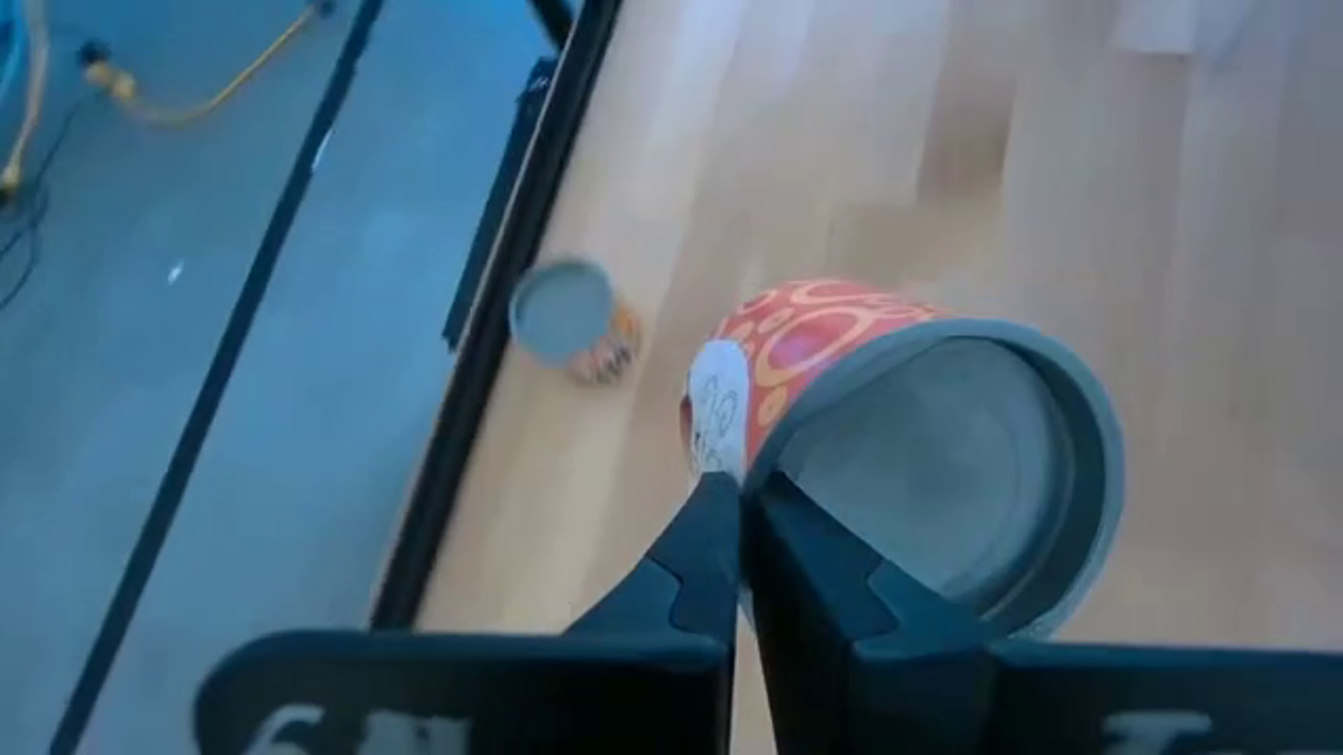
Please work out how wide the labelled can @ (576, 326) is.
(a) 84 mm (b) 166 mm

a

